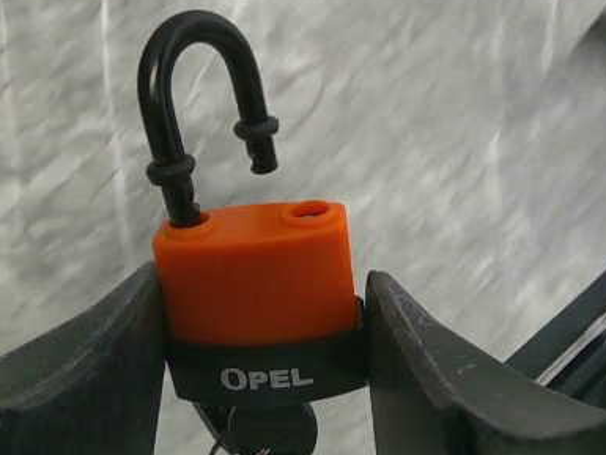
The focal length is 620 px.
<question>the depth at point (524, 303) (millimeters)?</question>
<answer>377 millimeters.</answer>
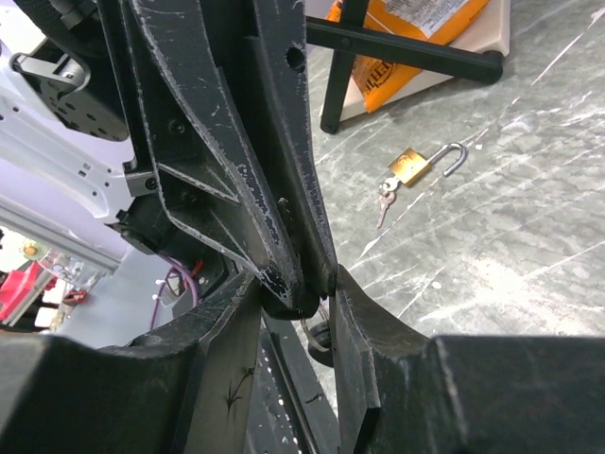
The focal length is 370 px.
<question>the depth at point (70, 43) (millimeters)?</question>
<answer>204 millimeters.</answer>
